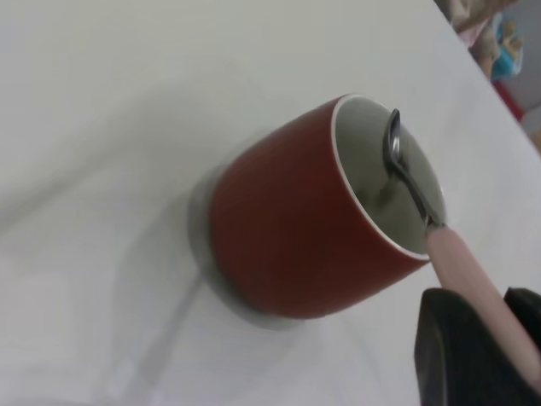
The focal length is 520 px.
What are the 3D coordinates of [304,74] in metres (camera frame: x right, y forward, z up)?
(0.026, 0.399, 0.098)

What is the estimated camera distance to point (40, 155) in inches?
8.76

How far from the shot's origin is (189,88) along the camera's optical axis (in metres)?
0.304

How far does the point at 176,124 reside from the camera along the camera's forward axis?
284 mm

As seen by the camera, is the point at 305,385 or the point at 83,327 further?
the point at 305,385

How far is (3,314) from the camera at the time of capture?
0.617 ft

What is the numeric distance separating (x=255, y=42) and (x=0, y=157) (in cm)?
21.0

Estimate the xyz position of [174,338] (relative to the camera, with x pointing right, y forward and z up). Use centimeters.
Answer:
(-4.2, 23.0, -5.9)

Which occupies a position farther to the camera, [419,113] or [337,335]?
[419,113]

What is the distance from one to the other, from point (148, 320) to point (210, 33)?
19.7 cm

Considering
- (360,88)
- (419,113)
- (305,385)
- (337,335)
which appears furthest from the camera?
(419,113)

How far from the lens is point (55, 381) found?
190 millimetres

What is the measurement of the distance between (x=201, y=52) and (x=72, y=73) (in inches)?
3.76

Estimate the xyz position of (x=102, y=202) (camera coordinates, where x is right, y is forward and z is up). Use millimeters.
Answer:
(-74, 233, 0)

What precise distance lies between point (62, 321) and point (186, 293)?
0.058 metres

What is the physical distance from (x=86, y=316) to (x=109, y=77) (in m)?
0.123

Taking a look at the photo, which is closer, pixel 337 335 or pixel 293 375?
pixel 293 375

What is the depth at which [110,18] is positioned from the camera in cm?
28.3

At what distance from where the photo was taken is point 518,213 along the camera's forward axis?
59.0 centimetres

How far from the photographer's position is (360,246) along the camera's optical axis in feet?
0.680

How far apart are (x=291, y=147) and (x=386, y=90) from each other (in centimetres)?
29.3

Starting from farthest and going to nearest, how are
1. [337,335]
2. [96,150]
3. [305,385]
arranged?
[337,335]
[305,385]
[96,150]

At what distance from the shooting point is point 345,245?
0.209 meters
